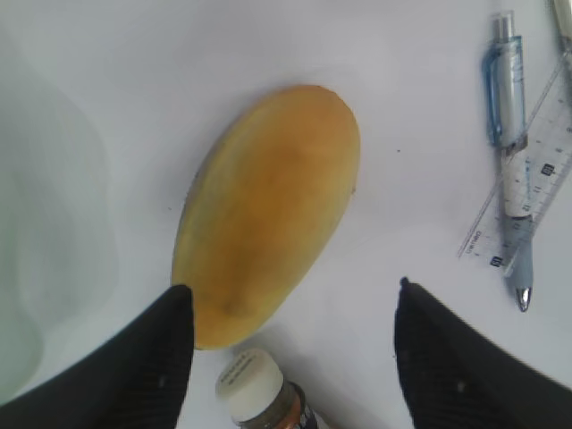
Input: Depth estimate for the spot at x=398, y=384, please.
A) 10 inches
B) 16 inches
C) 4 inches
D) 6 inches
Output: A)
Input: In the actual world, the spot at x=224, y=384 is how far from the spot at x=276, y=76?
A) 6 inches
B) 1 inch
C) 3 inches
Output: A)
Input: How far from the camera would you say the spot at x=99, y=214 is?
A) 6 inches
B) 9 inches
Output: B)
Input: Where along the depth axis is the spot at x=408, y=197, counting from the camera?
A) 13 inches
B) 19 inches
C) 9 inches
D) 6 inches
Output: C)
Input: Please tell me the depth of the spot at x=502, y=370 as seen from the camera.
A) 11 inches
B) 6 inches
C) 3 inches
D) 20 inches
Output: C)
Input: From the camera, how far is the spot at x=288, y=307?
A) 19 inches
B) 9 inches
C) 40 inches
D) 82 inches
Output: B)
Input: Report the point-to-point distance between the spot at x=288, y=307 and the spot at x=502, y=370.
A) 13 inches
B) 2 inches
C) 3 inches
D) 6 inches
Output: D)
